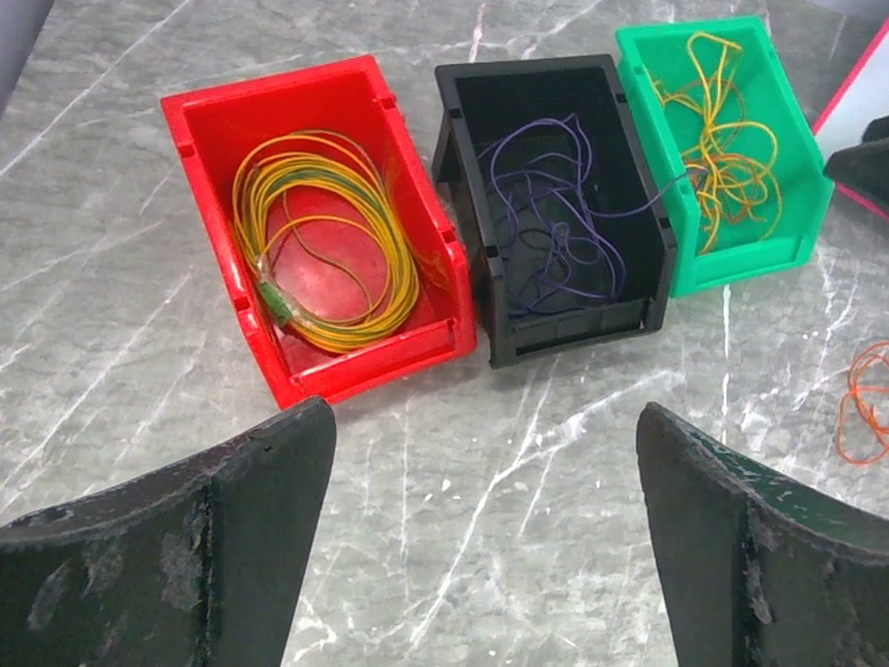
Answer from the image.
To line up with the gripper, should the small red box at pixel 335,96 travel right or left across the picture?
Answer: Right
Which horizontal direction does the small red box at pixel 335,96 take toward the black bin at pixel 499,96 in this image, right or left?
Answer: Right
